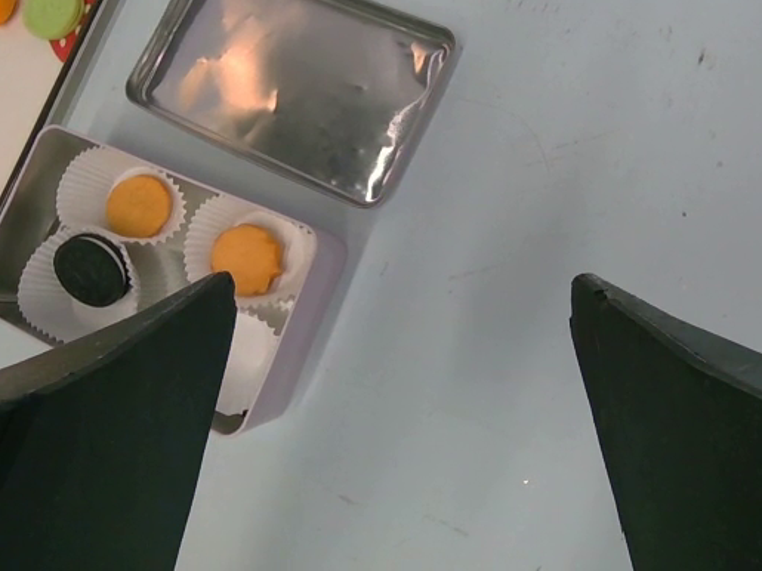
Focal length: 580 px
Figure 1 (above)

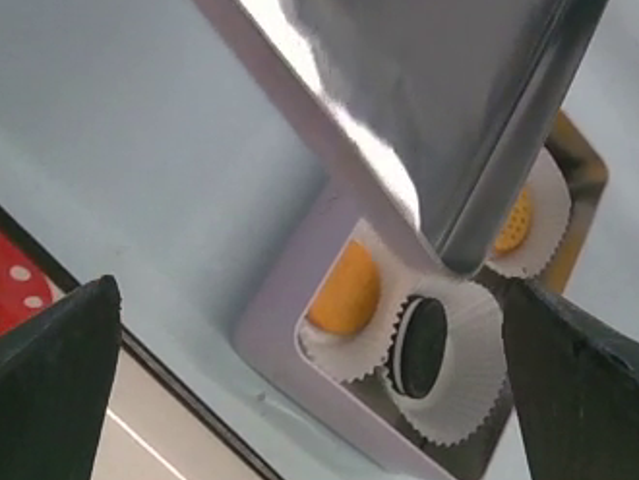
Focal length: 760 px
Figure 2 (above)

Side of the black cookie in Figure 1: left.
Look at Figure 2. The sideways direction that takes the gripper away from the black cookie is left.
